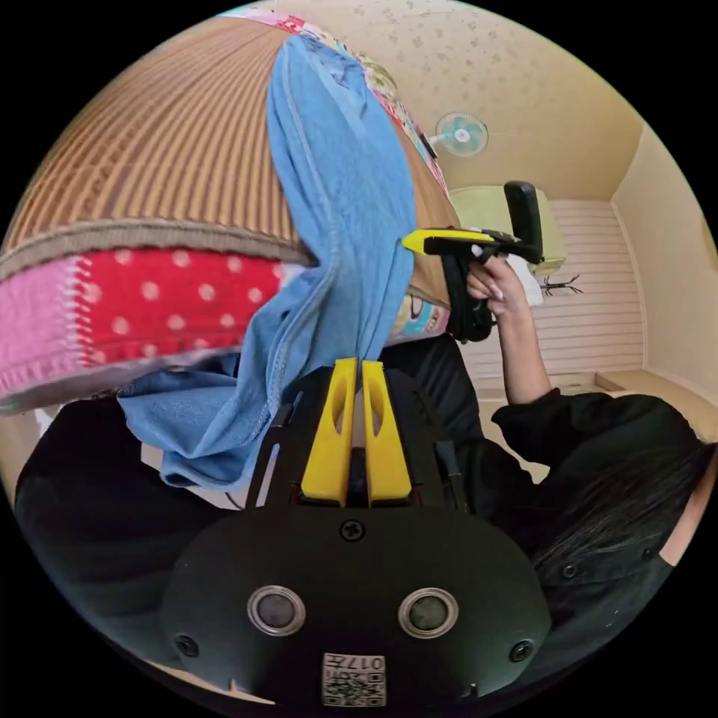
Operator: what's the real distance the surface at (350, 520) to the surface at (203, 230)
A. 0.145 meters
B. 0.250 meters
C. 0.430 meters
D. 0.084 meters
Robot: A
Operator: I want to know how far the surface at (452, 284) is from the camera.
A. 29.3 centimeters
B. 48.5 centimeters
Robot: B
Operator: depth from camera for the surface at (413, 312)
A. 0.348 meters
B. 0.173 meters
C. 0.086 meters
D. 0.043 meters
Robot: A
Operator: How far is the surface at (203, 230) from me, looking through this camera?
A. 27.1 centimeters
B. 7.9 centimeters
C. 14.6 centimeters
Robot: B
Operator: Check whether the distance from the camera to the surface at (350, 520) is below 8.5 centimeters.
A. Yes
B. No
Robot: A
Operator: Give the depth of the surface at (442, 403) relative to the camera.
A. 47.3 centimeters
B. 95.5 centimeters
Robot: A
